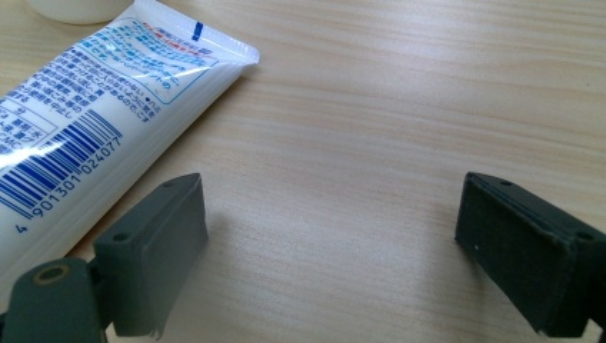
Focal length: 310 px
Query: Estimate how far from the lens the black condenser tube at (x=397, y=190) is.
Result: not in the image
Query: Quick one: depth of the tube at (x=92, y=129)?
Result: 88 mm
